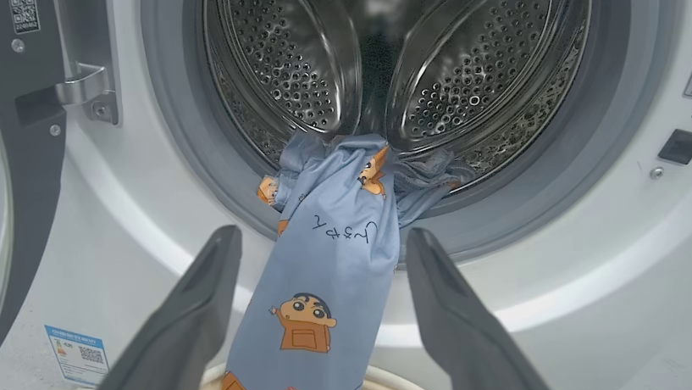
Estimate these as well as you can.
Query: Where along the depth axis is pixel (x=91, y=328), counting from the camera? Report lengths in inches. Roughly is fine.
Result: 17 inches, roughly.
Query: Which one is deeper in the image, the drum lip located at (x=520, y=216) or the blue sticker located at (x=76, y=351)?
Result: The blue sticker is more distant.
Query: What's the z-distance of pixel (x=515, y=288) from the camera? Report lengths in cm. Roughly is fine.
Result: Roughly 37 centimetres from the viewpoint.
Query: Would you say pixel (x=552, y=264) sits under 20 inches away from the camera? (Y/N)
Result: Y.
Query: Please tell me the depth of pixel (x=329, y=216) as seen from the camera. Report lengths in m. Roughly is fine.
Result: Somewhere near 0.33 metres.
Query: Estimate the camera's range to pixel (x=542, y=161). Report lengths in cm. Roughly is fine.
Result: 33 centimetres, roughly.
